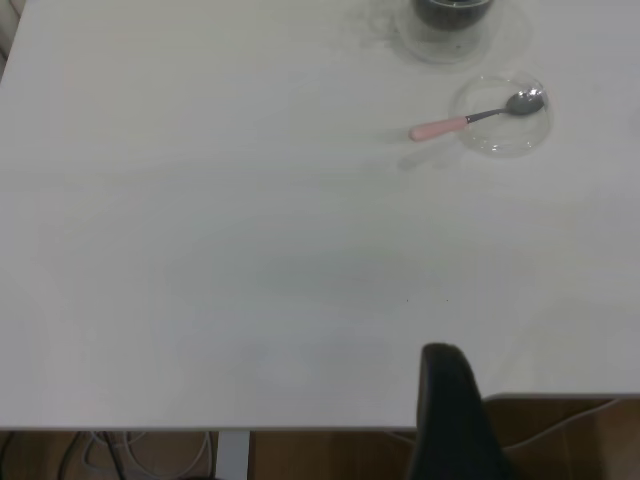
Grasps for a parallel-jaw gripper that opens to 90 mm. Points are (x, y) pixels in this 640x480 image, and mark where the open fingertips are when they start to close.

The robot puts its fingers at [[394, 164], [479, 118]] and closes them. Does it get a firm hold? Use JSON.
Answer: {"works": true}

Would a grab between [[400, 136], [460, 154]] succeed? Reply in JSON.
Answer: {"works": true}

